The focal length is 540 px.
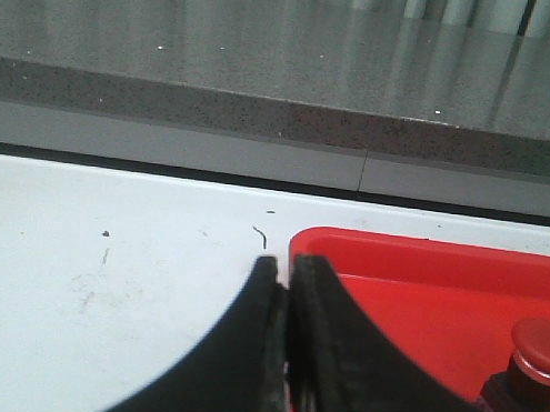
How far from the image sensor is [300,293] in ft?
0.353

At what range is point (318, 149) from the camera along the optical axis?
52.9cm

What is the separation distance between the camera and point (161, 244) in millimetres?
440

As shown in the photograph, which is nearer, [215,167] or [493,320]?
[493,320]

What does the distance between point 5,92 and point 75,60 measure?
6.9 cm

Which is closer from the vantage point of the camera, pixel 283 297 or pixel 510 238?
pixel 283 297

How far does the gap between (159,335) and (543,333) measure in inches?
8.79

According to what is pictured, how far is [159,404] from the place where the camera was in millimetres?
66

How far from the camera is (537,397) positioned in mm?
275

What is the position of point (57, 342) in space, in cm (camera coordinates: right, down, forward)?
(-13.0, 8.1, 33.9)

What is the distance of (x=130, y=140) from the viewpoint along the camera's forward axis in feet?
1.741

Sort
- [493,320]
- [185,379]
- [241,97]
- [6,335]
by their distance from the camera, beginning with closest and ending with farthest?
1. [185,379]
2. [6,335]
3. [493,320]
4. [241,97]

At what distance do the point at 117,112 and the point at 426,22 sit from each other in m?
0.783

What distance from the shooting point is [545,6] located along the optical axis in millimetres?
1067

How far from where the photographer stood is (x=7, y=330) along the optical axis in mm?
342

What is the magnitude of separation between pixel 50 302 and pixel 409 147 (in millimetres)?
339

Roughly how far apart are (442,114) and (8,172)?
41.3cm

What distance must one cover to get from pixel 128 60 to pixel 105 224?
0.588 feet

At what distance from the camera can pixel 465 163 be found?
0.530 metres

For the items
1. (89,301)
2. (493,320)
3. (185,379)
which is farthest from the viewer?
(493,320)

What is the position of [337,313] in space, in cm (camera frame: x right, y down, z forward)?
(1.1, 1.8, 9.3)

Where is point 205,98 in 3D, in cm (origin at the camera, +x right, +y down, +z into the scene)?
(-6.5, -10.0, 50.3)

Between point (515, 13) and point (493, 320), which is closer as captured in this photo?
point (493, 320)
